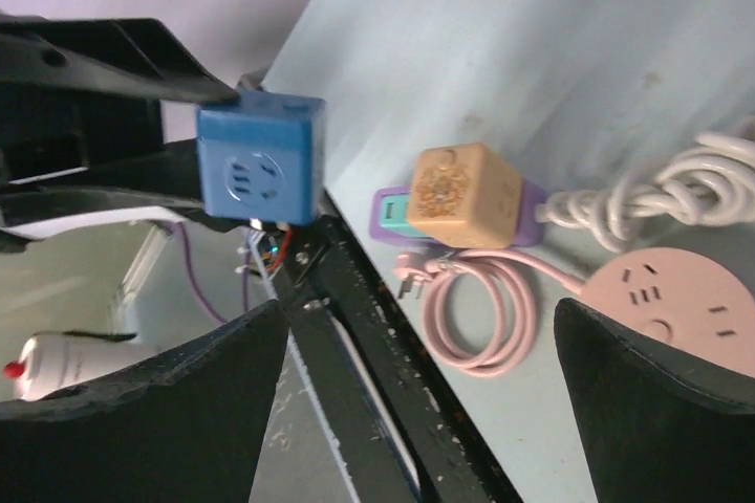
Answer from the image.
Prompt: After a vertical flip of this frame, where would the purple plastic power strip appear: left or right?
Response: right

Prompt: Once the photo is flipped top to bottom, which side of the frame holds the purple plastic power strip, left or right?
Response: right

